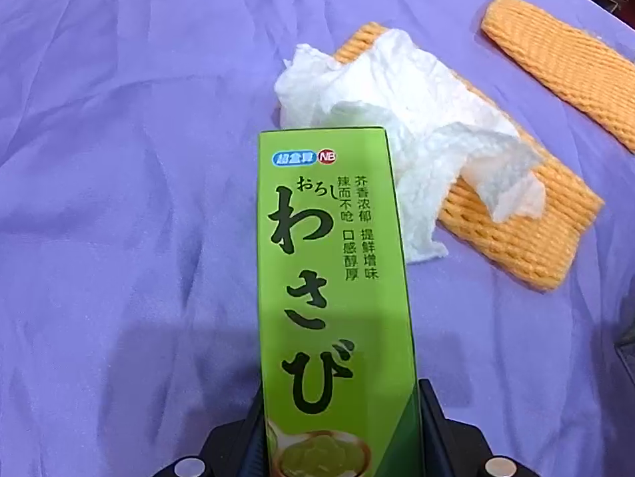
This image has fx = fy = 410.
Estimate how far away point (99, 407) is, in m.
0.110
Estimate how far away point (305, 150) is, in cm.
11.6
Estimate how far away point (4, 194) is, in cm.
12.1
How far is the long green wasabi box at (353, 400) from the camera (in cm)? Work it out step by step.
True size ~ 3.8 cm
Endpoints: (265, 407), (417, 395)
Apparent size = sqrt((417 - 265)**2 + (407 - 395)**2) = 152 px
Distance = focal length * true size / apparent size = 410 * 3.8 / 152 = 10.2 cm
